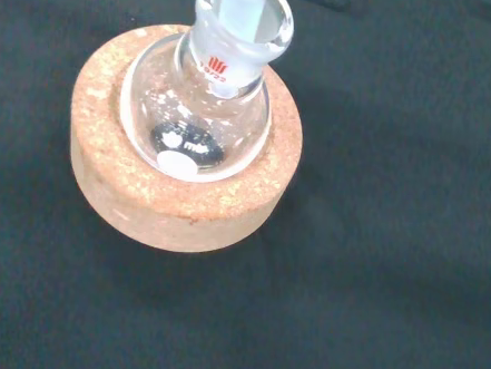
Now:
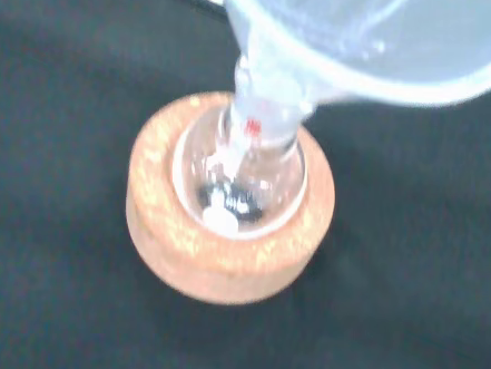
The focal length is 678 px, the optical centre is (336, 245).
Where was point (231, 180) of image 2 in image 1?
[187, 118]
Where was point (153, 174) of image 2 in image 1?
[98, 112]
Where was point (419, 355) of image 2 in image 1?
[396, 298]
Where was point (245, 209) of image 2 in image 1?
[205, 150]
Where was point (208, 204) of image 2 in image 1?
[163, 146]
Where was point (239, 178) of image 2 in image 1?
[197, 117]
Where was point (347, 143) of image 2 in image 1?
[311, 78]
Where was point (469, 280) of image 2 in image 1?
[445, 219]
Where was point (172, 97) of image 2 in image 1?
[117, 33]
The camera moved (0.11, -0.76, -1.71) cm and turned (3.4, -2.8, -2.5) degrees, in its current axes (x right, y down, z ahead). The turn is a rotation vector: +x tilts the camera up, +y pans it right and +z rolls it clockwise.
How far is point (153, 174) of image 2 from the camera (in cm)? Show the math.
Same point in image 1: (98, 112)
Lens distortion: small
Without the rotation = (98, 112) rotated by (-3.4, 2.8, 2.5) degrees = (142, 146)
Shift in y = 146 − 174 = -28 px
Pixels from centre = 146 − 245 = -99 px
Depth = (focal length × move down − pixels from centre × move ahead) ÷ shift = (678 × (-0.76) − (-99) × (-1.71)) ÷ (-28) = (-515.28 − 169.29) ÷ (-28) = -684.57 ÷ (-28) = 24.4 cm
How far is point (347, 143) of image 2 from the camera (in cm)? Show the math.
Same point in image 1: (311, 78)
Lens distortion: small
Without the rotation = (311, 78) rotated by (-3.4, 2.8, 2.5) degrees = (351, 120)
Shift in y = 120 − 143 = -23 px
Pixels from centre = 120 − 245 = -125 px
Depth = (focal length × move down − pixels from centre × move ahead) ÷ shift = (678 × (-0.76) − (-125) × (-1.71)) ÷ (-23) = (-515.28 − 213.75) ÷ (-23) = -729.03 ÷ (-23) = 31.7 cm
